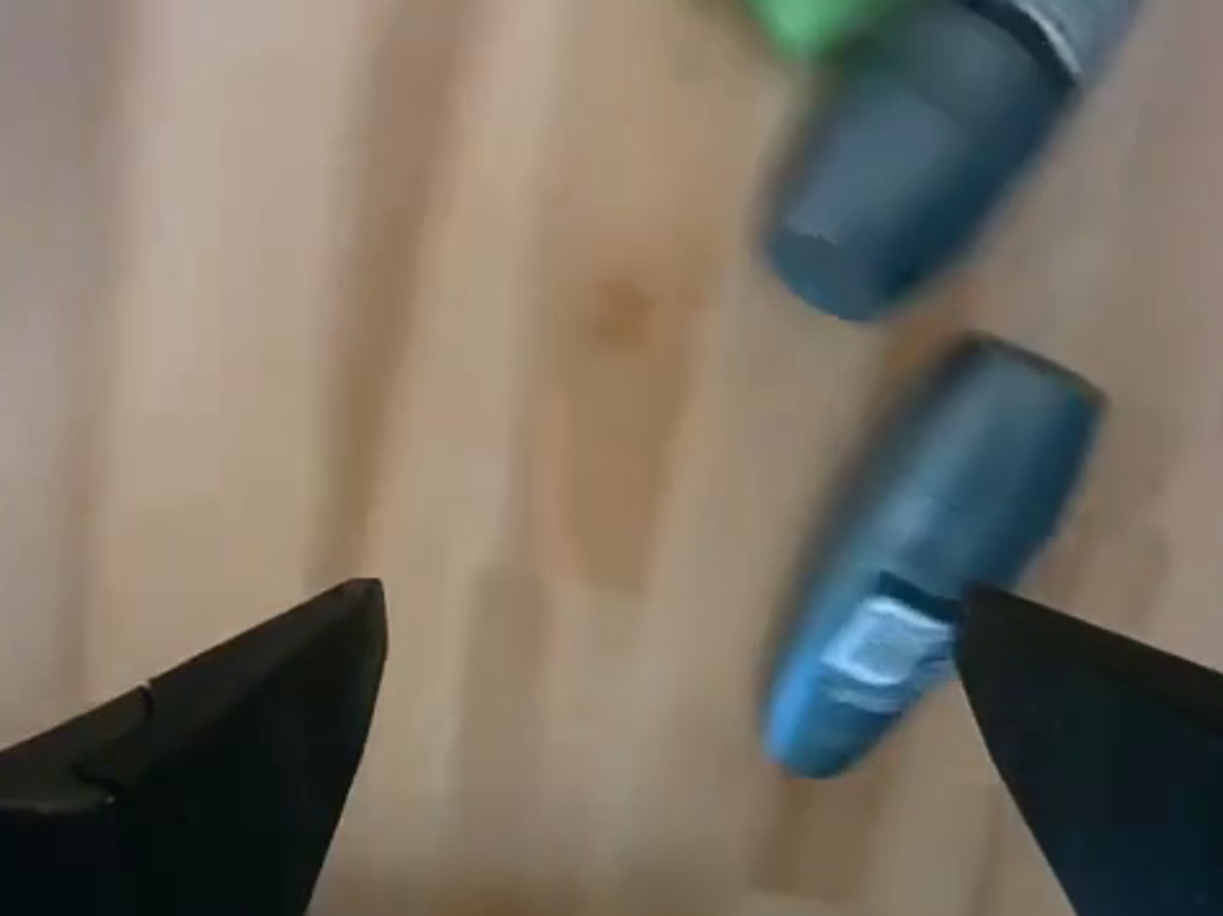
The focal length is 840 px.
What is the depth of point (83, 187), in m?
0.188
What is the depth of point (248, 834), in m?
0.073
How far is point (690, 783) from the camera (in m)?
0.241
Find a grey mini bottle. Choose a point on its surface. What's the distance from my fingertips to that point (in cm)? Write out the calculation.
Where the fingertips would meet: pixel (675, 618), depth ≈ 11.0 cm
Grey mini bottle: pixel (955, 94), depth ≈ 16.7 cm
Ahead = object depth − fingertip depth = 16.7 − 11.0 = 5.7 cm
Right of the fingertips ≈ 6.2 cm
Down from the fingertips ≈ -9.5 cm
Distance = √(ahead² + right² + down²) = √(5.7² + 6.2² + (-9.5)²) = 12.7 cm
